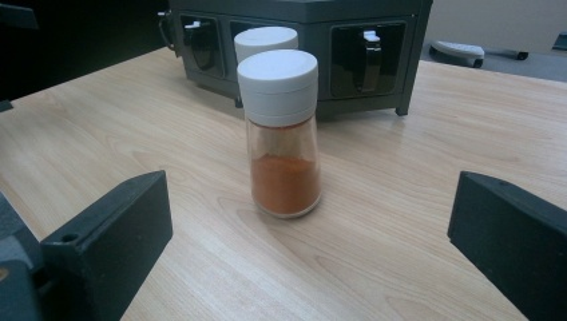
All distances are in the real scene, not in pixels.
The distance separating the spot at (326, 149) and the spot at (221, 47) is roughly 23cm.
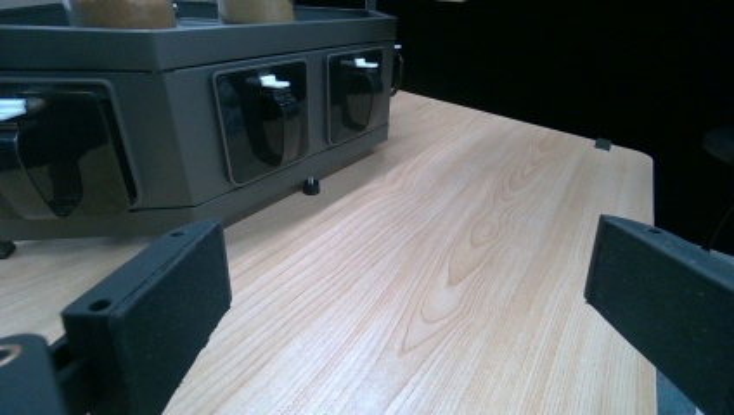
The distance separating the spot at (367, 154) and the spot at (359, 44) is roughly 15cm.
